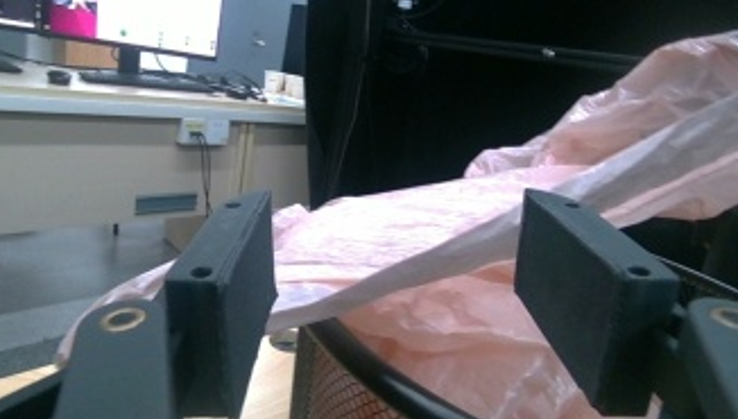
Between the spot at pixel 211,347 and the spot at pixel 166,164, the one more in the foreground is the spot at pixel 211,347.
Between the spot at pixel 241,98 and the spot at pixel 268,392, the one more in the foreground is the spot at pixel 268,392.
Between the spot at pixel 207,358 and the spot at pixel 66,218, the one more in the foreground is the spot at pixel 207,358.
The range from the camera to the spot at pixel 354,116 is 5.2 feet.
